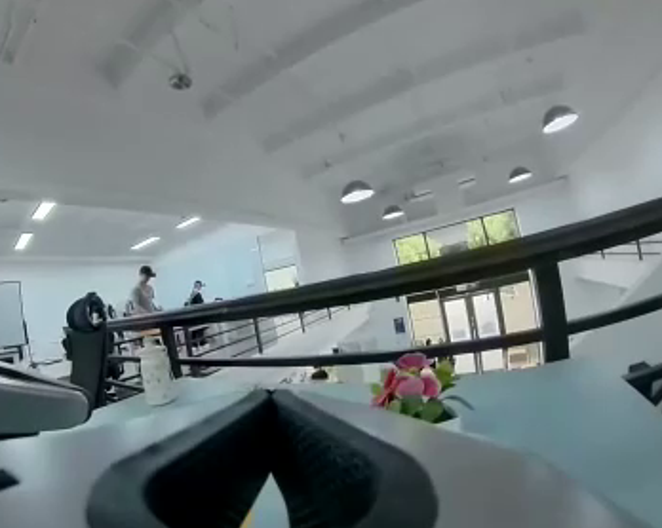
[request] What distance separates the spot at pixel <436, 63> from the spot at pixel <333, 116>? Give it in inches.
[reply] 66.2 inches.
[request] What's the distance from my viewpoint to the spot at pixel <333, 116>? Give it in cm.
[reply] 409.9 centimeters.
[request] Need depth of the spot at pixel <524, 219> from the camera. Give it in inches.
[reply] 202.4 inches.
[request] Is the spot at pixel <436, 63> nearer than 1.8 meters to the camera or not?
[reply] No.
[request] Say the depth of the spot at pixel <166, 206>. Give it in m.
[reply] 2.816 meters.
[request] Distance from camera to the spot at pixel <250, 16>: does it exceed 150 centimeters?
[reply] Yes.
